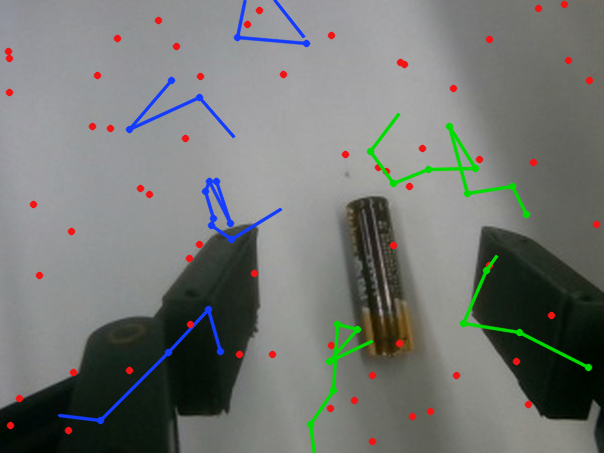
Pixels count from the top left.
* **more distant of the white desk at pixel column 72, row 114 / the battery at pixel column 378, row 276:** the white desk
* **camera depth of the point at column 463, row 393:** 12.6 cm
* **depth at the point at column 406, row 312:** 12.1 cm
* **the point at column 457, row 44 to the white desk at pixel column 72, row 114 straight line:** 14.4 cm
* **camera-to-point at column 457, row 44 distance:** 15.2 cm
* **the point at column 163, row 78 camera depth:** 15.4 cm
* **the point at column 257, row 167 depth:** 14.5 cm
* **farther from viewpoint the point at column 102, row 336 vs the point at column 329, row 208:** the point at column 329, row 208
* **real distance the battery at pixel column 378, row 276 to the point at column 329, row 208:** 3.1 cm
